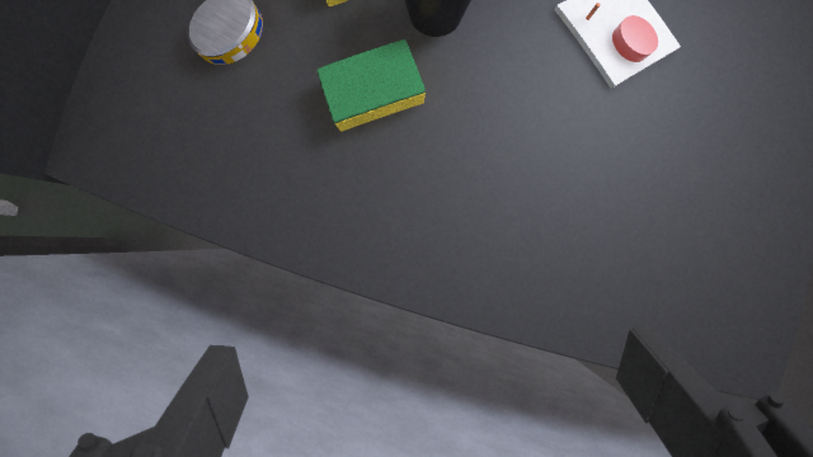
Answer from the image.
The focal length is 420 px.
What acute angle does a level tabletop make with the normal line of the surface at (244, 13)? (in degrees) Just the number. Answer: 87
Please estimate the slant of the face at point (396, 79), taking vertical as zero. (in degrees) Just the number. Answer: 90
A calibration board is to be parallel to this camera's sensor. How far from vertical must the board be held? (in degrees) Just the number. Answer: 88
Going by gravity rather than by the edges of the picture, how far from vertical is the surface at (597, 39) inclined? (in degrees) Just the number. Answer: 90
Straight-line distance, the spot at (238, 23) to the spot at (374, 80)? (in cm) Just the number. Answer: 17.1
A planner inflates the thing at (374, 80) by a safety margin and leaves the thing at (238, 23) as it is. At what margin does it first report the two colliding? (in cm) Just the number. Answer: 9.7
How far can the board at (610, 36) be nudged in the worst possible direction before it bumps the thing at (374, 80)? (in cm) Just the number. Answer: 18.5
